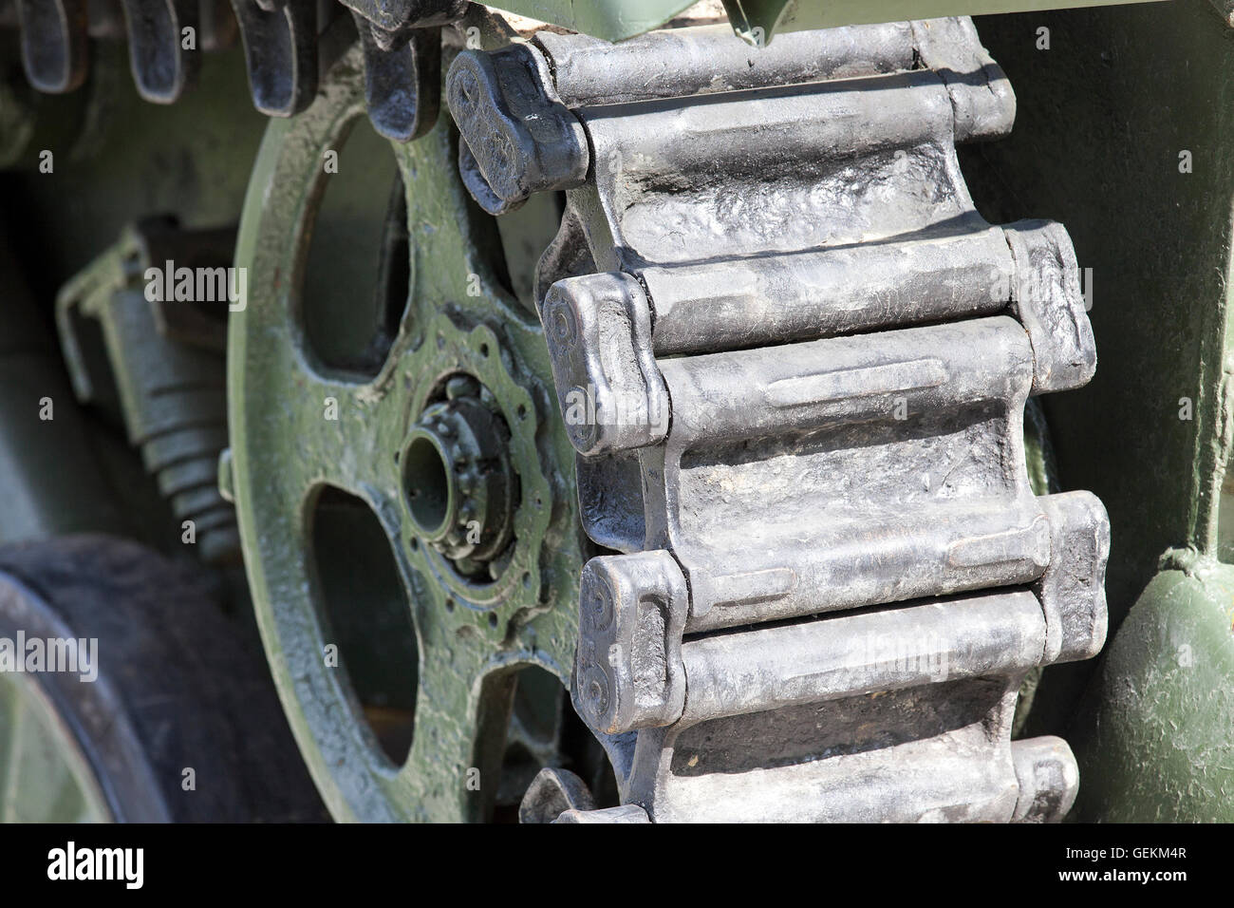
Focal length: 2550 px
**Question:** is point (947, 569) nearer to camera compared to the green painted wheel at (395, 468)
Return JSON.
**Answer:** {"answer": true}

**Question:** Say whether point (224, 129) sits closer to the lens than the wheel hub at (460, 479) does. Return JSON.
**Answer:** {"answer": false}

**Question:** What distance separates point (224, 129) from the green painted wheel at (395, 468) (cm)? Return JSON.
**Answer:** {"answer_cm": 53.7}

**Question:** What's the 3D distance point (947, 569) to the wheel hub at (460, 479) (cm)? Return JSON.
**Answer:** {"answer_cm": 25.9}

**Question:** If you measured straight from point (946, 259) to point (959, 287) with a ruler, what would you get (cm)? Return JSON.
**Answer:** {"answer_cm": 1.3}

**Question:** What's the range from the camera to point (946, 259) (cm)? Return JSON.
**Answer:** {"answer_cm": 104.3}

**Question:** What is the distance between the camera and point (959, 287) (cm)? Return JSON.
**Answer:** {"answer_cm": 104.6}

